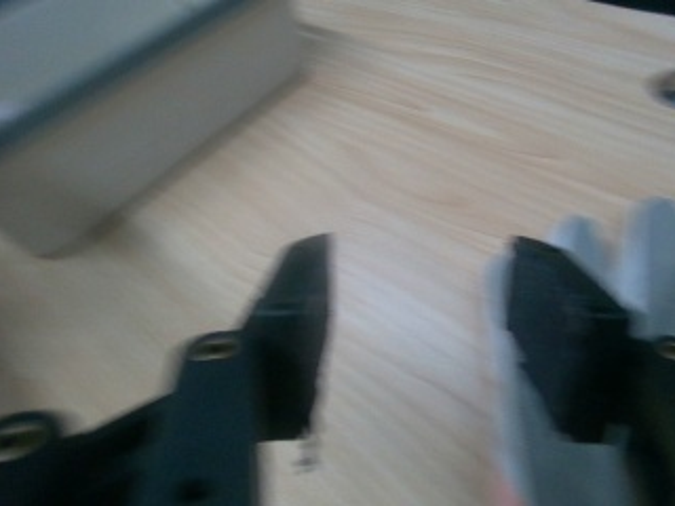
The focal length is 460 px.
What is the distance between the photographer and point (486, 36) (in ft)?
1.192

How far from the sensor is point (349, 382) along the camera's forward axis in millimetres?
208

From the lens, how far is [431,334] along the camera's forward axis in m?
0.214

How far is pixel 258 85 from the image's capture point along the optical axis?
0.342m

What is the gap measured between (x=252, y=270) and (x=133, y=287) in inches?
2.75

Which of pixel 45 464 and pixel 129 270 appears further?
pixel 129 270

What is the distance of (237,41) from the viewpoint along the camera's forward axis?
1.016 ft

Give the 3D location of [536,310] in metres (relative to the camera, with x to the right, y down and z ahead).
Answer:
(0.038, 0.011, 0.084)

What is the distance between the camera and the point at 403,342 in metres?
0.215

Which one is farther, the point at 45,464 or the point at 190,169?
the point at 190,169

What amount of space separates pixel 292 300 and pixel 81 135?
0.796ft

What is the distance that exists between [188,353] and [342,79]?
0.334 m

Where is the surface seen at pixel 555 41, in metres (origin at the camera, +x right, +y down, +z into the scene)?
(0.170, -0.165, 0.342)

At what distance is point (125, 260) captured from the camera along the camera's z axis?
28.6 centimetres

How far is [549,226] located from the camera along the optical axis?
0.237 m

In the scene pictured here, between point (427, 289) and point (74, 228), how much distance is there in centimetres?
21.6

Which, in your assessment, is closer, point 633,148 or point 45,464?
point 45,464

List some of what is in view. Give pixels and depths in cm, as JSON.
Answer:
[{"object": "grey glove", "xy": [654, 254], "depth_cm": 19.0}]
